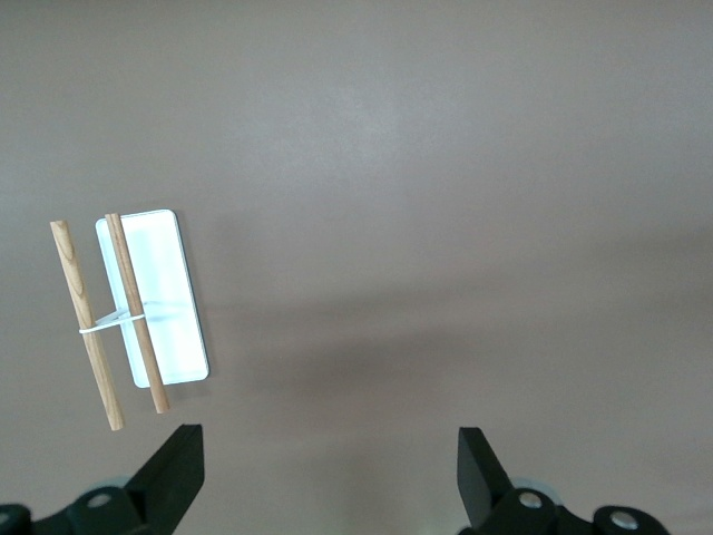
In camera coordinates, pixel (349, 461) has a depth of 62.9 cm.
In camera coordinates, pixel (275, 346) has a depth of 59.7 cm.
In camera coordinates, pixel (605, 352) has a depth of 59.9 cm.
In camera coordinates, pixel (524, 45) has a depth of 52.8 cm.
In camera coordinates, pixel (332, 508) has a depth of 64.3 cm.
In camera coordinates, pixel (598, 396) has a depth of 61.1 cm.
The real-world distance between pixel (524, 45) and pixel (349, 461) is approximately 60.7 cm.
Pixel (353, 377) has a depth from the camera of 60.5 cm.
